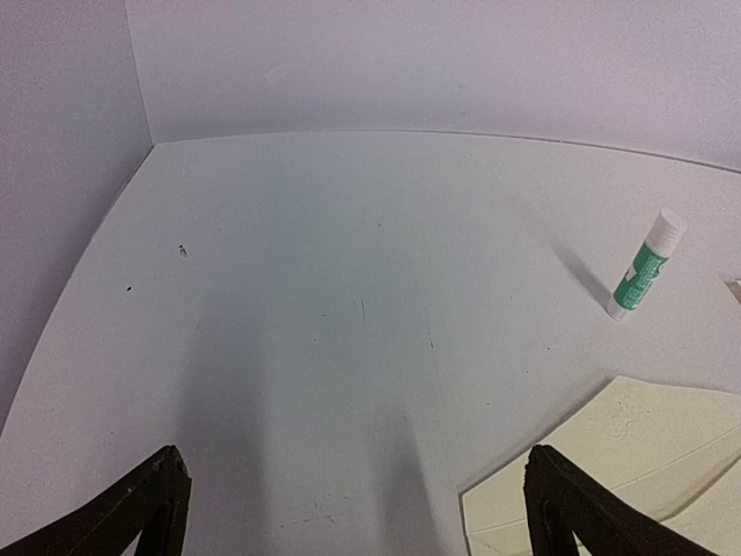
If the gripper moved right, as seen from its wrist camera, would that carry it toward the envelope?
Yes
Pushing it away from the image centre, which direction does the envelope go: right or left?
Right
